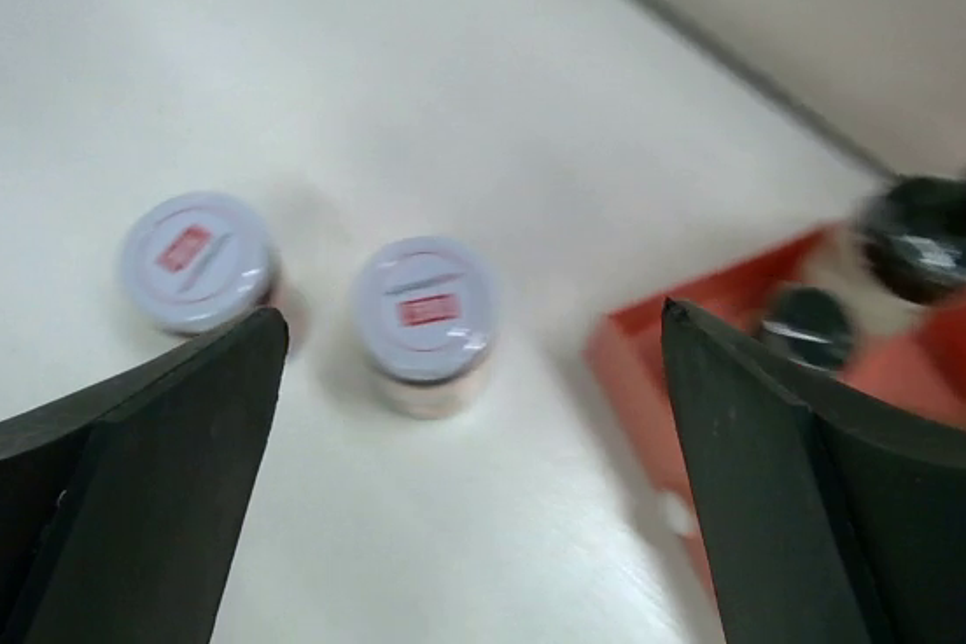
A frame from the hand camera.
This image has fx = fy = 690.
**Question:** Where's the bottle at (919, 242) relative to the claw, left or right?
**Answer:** Right

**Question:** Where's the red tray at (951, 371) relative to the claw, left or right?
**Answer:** Right

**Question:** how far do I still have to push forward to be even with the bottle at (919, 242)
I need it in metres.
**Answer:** ~0.104 m

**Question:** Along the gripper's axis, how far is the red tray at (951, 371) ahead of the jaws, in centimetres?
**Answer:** ~10.4 cm

